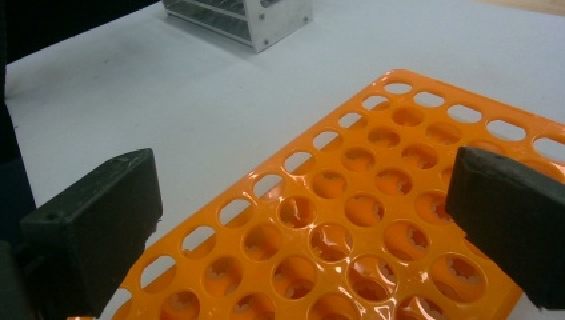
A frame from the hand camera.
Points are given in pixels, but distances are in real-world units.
How far is it from the spot at pixel (487, 76) over to the spot at pixel (403, 200)? 20.0 centimeters
farther from camera: the spot at pixel (181, 187) or the spot at pixel (403, 200)? The spot at pixel (181, 187)
What's the camera depth reading for the spot at pixel (279, 120)? 26.3 centimeters
Camera-wise, the spot at pixel (59, 96) or the spot at pixel (487, 76), which is closer? The spot at pixel (487, 76)
Camera-to-spot at pixel (291, 82) range? 30.1 centimeters
What's the distance from my viewpoint to the spot at pixel (515, 298)? 10.4 centimeters
